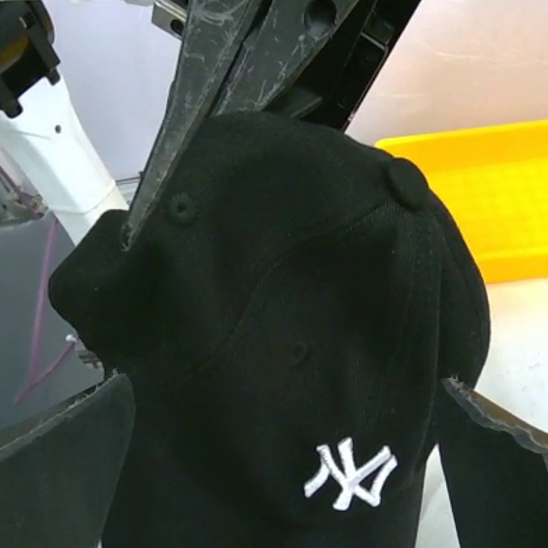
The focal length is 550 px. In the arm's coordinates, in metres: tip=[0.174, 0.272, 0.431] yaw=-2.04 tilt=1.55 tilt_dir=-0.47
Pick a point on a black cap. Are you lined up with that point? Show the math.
Black cap: at (287, 310)
Spot straight below the gripper: (296, 456)
Offset right in the picture ~ 0.000 m
Offset up in the picture ~ 0.028 m
Picture right, in the arm's axes = (cos(yaw), sin(yaw)) = (cos(-2.04), sin(-2.04)) = (-0.452, -0.892)
Picture up, in the arm's axes = (-sin(yaw), cos(yaw)) = (0.892, -0.452)
Move = offset right * picture right + offset up * picture up = 0.000 * (-0.452, -0.892) + 0.028 * (0.892, -0.452) = (0.025, -0.013) m
Goal = tip + move = (0.174, 0.272) + (0.025, -0.013) = (0.199, 0.259) m
Distance to move = sqrt(0.025**2 + (-0.013)**2) = 0.028 m
Lined up (within 0.02 m)? 0.028 >= 0.02, so no
